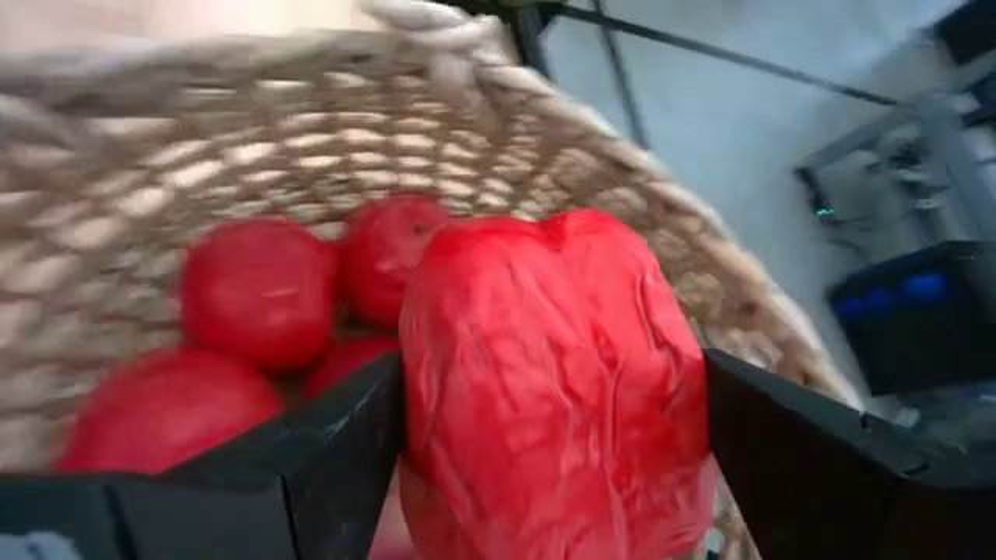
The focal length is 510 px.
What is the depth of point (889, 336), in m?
1.854
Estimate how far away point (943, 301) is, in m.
1.713
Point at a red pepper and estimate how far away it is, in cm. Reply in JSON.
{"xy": [557, 465], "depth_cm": 8.8}
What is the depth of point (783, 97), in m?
2.481
